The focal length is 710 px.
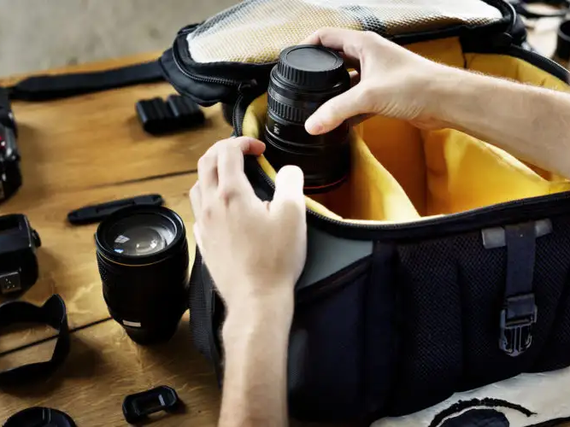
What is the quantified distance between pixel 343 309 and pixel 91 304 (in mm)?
321

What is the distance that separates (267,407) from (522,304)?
234 millimetres

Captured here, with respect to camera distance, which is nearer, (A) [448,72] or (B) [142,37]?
(A) [448,72]

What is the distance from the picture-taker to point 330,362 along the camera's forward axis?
588mm

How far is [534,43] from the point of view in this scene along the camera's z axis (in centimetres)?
118

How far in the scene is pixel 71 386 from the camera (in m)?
0.68

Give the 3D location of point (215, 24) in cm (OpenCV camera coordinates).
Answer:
(-8, -23, 85)

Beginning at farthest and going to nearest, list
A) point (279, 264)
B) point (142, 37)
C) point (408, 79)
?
point (142, 37)
point (408, 79)
point (279, 264)

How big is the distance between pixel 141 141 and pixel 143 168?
7cm

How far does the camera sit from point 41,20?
71.3 inches

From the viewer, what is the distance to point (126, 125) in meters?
1.01

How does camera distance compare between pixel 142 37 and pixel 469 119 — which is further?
pixel 142 37

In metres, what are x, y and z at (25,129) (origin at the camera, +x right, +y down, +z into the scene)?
(-0.37, -0.12, 1.00)

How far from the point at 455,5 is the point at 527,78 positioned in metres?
0.14

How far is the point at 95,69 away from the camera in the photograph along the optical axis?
111 centimetres

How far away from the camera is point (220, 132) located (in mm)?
1004

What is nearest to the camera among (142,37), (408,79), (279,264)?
(279,264)

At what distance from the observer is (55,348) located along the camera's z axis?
690 mm

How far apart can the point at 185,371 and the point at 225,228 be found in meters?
0.20

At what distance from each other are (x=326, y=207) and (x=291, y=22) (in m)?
0.23

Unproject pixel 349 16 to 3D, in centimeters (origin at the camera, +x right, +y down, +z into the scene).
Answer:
(7, -22, 80)

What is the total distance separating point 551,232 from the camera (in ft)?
1.96
